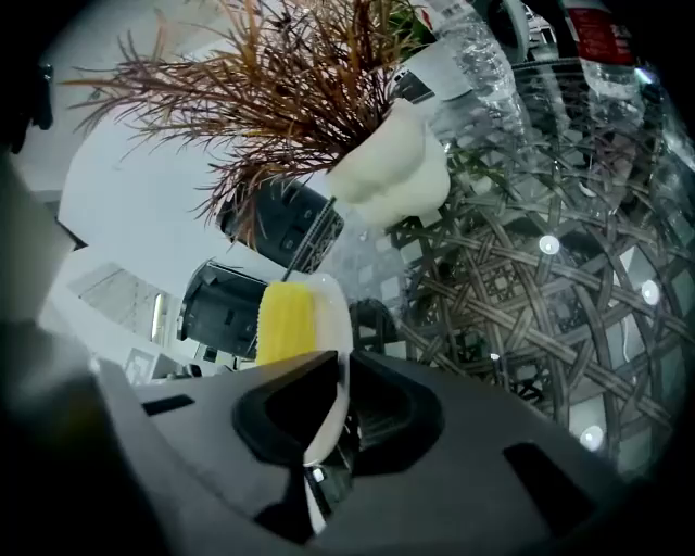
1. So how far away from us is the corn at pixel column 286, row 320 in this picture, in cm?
~13.1 cm
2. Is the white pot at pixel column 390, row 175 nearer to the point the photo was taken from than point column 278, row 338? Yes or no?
Yes
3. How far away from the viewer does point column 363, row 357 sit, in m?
~0.091 m
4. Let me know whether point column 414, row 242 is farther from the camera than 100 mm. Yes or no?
Yes
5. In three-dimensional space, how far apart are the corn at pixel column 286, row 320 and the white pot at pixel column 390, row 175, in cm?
~14.0 cm
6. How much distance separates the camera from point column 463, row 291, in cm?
~10.0 cm
